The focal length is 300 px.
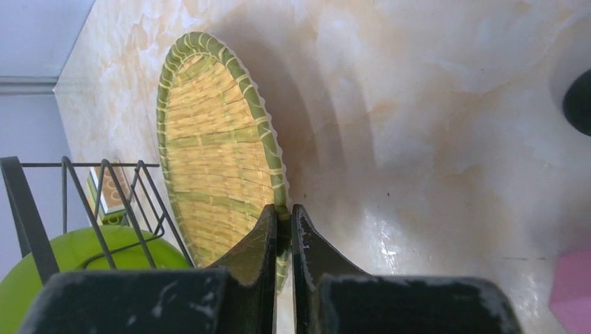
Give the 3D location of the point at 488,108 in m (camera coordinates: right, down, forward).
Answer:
(0.068, -0.021, 0.105)

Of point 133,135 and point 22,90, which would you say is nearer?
point 133,135

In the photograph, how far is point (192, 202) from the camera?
23.5cm

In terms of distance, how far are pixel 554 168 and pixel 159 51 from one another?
0.930 ft

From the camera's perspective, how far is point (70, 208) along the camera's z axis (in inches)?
25.55

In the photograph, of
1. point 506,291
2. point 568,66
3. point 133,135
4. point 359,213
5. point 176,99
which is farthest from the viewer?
point 133,135

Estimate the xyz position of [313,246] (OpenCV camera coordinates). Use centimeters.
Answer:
(0.6, 2.4, 9.2)

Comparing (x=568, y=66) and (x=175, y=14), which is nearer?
(x=568, y=66)

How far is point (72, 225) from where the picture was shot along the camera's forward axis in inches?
25.51

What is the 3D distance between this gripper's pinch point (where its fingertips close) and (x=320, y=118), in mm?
50

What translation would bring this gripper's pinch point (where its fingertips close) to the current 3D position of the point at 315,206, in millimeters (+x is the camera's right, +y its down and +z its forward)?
(15, 1, 22)

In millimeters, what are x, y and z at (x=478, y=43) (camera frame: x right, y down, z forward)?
(63, -44, 103)

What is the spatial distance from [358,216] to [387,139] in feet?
0.139

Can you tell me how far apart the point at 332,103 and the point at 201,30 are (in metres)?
0.126

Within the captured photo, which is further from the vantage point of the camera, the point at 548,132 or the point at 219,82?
the point at 219,82

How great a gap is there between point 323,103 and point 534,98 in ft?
0.283

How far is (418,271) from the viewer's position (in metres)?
0.135

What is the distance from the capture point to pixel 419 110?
0.122 m

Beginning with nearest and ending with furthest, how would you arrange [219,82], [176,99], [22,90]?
[219,82]
[176,99]
[22,90]

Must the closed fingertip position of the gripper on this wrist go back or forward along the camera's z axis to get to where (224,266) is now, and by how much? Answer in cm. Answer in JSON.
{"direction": "back", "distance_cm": 7.3}

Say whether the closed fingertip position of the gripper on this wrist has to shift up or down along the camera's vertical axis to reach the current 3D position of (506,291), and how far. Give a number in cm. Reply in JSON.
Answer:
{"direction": "down", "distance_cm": 2.6}

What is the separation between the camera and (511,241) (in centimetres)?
10.8

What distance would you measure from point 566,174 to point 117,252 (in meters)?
0.282

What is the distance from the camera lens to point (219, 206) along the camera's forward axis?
213mm

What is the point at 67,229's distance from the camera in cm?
64.4

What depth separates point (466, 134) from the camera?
0.111m

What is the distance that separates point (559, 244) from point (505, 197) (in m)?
0.021
